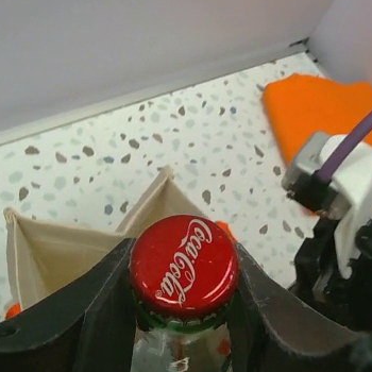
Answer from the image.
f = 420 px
| nearest pick (the red cap at (184,259), point (142,173)) | the red cap at (184,259) |
| camera-to-point (219,76) distance | 30 inches |
| the red cap at (184,259) distance from point (38,181) | 20 inches |
| camera depth of point (45,171) | 23 inches |
| relative depth point (38,181) wrt point (66,352) | 20 inches |
